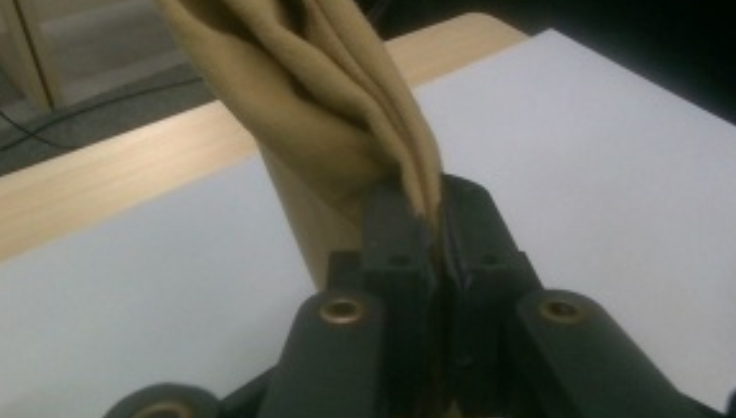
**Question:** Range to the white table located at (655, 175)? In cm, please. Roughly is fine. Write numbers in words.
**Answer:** forty-six centimetres

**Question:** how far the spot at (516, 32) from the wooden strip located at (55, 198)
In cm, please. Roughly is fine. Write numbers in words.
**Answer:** fifty-two centimetres

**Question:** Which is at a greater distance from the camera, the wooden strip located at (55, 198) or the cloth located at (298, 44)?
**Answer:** the wooden strip

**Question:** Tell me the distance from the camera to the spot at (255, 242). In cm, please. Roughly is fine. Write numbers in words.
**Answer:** thirty-six centimetres

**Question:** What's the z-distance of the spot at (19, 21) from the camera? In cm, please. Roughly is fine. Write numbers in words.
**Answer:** one hundred twenty-six centimetres

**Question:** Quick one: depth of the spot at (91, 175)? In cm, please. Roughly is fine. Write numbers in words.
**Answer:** forty-two centimetres

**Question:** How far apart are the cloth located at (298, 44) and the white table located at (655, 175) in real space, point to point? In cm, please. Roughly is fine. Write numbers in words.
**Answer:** forty-three centimetres

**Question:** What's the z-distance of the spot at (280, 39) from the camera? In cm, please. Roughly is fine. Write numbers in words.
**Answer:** eleven centimetres

